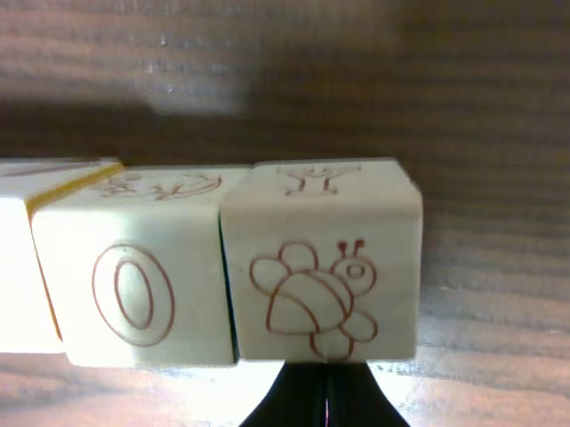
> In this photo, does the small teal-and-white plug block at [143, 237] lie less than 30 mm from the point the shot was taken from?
I don't see a small teal-and-white plug block.
> Tell me the distance between point [137, 319] and point [120, 295].
roughly 5 mm
> Where in the image do you see the bee block, and how far from the camera (in millimetres)?
[322, 267], 59 mm
